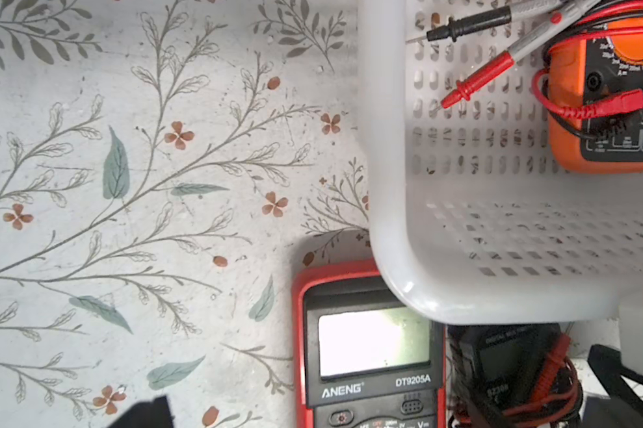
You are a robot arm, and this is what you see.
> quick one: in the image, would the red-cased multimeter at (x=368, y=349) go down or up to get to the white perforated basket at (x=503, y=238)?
Up
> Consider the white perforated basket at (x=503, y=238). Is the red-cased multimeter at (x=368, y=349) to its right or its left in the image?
Left
